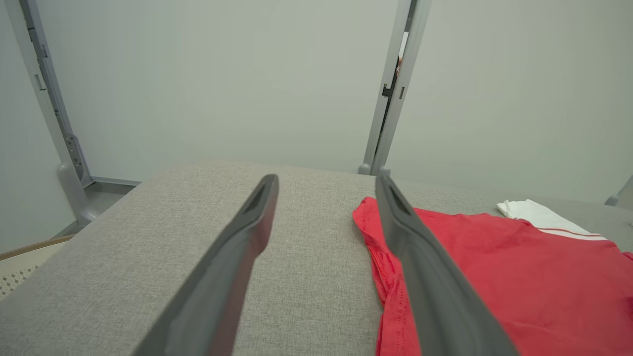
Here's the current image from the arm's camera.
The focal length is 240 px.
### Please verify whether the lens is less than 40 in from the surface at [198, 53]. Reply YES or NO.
YES

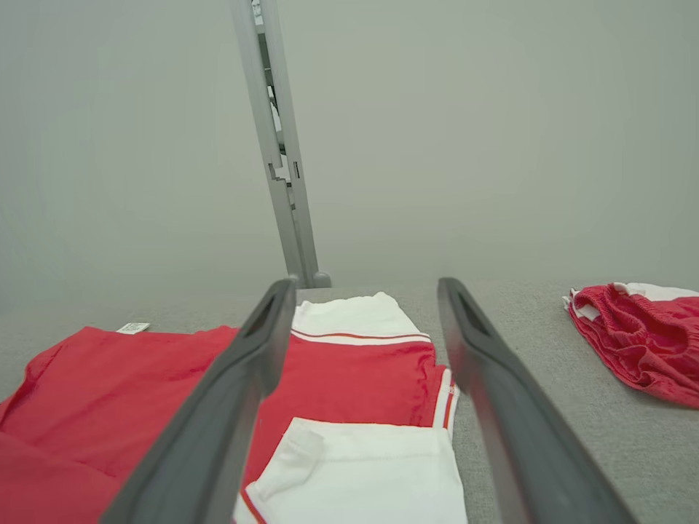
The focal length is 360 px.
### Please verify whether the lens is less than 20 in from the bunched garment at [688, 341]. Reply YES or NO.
YES

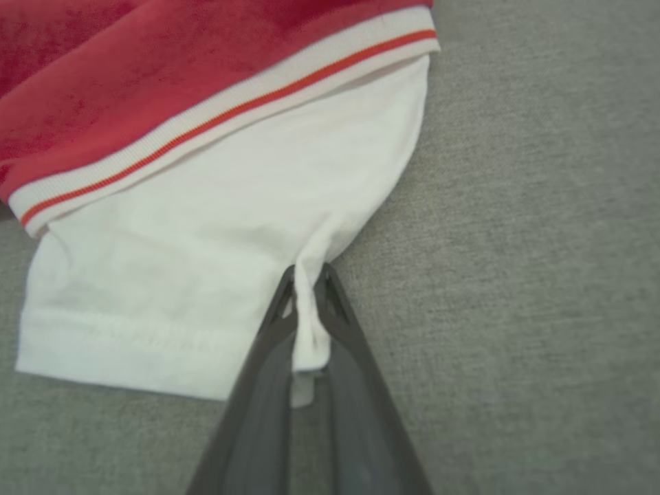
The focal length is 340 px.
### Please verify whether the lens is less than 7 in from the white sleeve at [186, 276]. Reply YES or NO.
YES

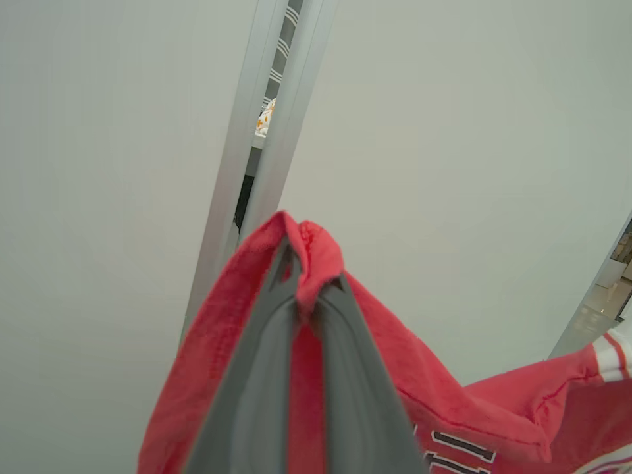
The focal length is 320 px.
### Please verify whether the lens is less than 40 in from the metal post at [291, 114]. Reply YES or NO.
YES

